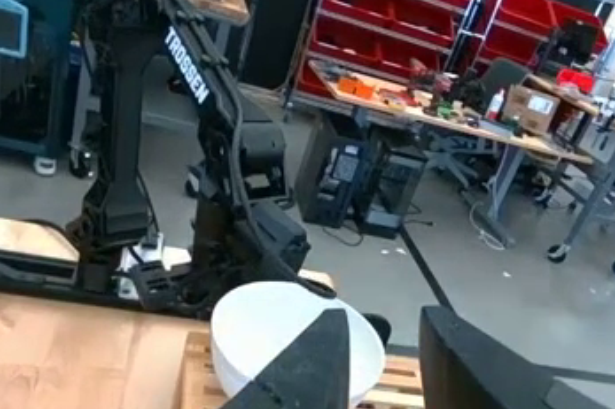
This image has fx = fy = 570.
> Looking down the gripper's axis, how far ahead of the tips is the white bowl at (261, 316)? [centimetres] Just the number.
35.8
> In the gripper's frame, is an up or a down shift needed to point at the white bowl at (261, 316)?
down
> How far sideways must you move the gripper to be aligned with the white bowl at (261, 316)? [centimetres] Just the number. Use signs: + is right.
-6.8
